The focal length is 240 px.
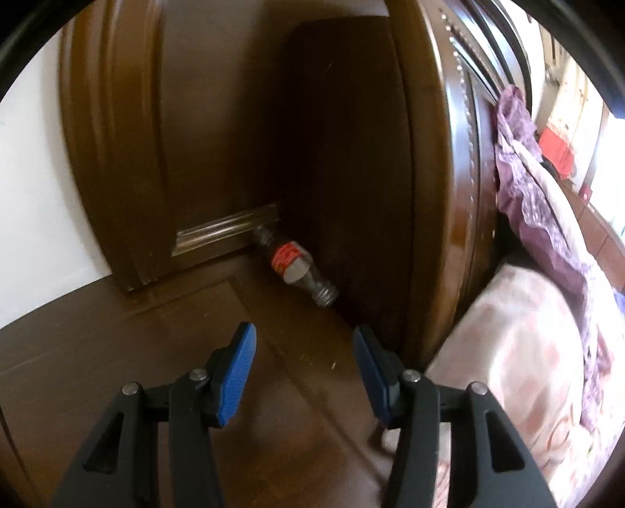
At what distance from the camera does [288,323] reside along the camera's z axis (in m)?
0.188

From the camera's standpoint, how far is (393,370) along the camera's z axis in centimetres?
8.0

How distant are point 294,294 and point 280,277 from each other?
0.077ft

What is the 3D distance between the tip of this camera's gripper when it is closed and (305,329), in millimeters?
58

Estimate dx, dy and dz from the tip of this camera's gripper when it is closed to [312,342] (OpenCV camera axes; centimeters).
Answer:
(0.7, 2.4, 4.8)

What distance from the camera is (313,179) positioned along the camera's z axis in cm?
18.2

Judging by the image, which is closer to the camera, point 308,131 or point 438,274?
point 438,274

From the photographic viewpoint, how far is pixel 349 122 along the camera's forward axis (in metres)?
0.132

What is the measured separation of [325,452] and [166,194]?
0.214m

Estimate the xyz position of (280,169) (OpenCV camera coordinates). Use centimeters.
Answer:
(-2.2, -9.1, 21.2)

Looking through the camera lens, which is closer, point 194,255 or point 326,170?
point 326,170

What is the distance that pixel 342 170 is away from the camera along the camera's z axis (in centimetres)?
15.5

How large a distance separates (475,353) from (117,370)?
10.13 inches

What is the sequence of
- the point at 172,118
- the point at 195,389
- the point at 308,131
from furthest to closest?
1. the point at 308,131
2. the point at 172,118
3. the point at 195,389

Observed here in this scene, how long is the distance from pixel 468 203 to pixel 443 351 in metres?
0.104

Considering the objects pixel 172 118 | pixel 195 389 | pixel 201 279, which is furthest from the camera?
pixel 201 279

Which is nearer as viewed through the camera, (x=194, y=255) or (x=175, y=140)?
(x=175, y=140)

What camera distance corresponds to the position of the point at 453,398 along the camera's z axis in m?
0.065

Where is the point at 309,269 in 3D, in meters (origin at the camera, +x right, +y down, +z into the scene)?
(0.005, 0.003, 0.204)

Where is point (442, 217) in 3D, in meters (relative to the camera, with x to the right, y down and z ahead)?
(0.074, -0.026, 0.112)

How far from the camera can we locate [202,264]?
0.220 meters

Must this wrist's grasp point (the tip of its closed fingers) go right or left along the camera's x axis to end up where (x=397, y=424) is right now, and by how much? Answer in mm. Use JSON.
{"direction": "right", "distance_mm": 31}

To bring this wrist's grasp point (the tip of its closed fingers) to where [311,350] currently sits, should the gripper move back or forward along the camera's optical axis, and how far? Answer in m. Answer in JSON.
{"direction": "forward", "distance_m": 0.043}

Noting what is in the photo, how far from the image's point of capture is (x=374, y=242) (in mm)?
154

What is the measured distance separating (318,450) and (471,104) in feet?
0.823

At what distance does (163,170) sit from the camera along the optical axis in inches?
5.64

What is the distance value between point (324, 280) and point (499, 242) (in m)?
0.221
